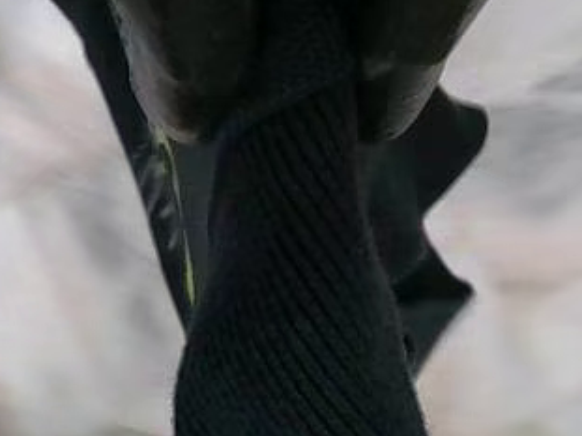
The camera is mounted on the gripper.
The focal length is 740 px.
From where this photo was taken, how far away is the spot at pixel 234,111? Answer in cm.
7.8 centimeters.

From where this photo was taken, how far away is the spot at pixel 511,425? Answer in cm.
90.9 centimeters.

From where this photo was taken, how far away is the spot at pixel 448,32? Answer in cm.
7.3 centimeters.

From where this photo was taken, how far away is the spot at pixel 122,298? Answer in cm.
79.3 centimeters.

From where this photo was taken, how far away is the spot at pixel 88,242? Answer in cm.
76.0 centimeters.

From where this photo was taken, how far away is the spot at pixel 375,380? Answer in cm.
7.3 centimeters.

